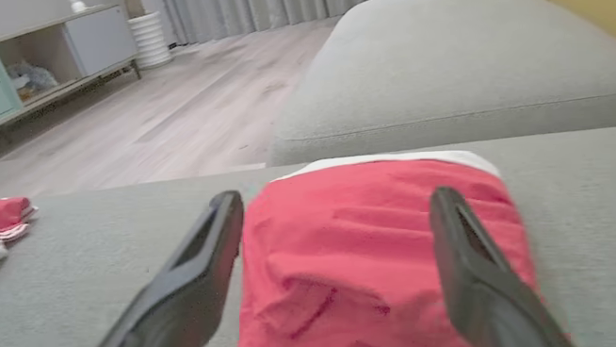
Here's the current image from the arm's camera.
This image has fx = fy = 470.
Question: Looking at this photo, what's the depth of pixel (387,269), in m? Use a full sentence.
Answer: In this image, the depth of pixel (387,269) is roughly 0.21 metres.

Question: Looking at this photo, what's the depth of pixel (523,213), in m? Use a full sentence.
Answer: In this image, the depth of pixel (523,213) is roughly 0.29 metres.

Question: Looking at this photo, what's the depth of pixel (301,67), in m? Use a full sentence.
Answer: In this image, the depth of pixel (301,67) is roughly 2.41 metres.

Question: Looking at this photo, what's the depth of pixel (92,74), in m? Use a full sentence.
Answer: In this image, the depth of pixel (92,74) is roughly 2.74 metres.

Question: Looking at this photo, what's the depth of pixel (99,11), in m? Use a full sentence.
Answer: In this image, the depth of pixel (99,11) is roughly 2.81 metres.

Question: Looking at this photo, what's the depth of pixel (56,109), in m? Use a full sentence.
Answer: In this image, the depth of pixel (56,109) is roughly 2.91 metres.

